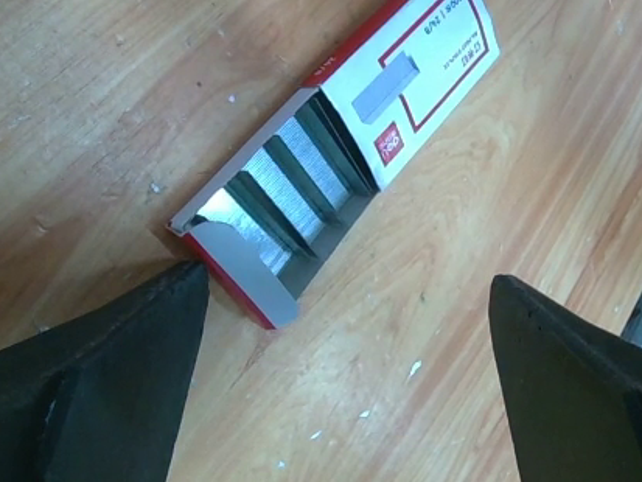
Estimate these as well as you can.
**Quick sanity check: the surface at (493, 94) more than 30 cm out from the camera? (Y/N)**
N.

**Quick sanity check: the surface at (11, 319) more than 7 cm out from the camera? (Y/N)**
Y.

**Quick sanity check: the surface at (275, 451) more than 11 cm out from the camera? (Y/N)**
Y.

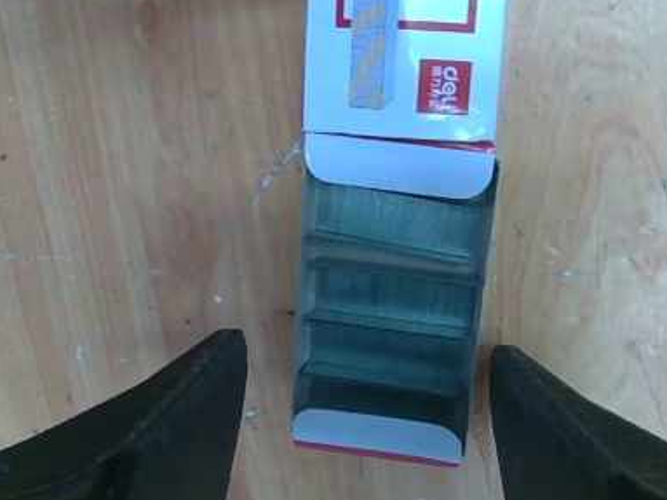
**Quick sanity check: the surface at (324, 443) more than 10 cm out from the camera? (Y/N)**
Y.

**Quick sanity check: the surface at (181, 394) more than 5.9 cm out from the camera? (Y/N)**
Y.

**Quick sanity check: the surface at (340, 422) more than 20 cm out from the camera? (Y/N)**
N.

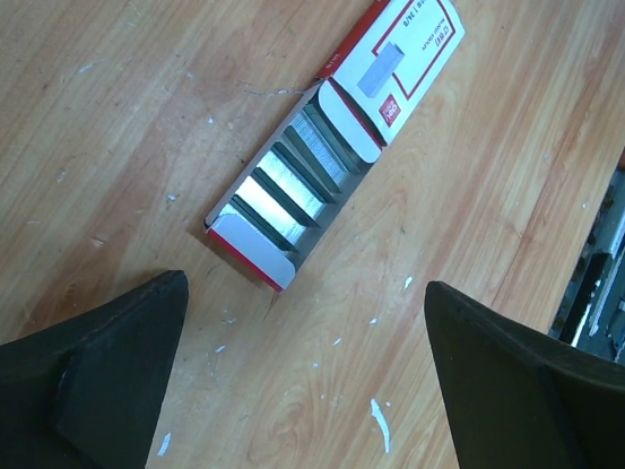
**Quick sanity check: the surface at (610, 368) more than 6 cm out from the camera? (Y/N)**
Y.

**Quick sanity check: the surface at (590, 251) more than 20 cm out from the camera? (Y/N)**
Y.

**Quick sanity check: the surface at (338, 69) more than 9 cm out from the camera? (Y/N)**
Y.

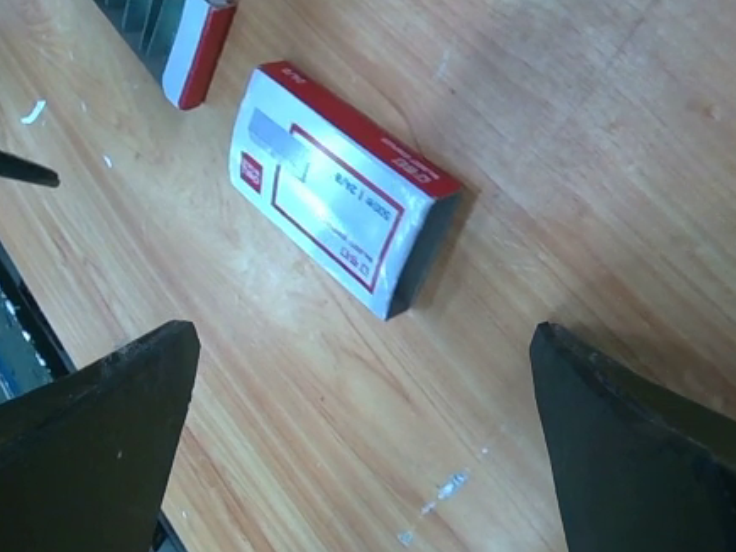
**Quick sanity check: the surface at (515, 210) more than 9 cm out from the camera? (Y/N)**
Y.

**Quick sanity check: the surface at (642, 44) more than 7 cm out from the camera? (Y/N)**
Y.

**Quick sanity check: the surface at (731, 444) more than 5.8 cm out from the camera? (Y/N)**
Y.

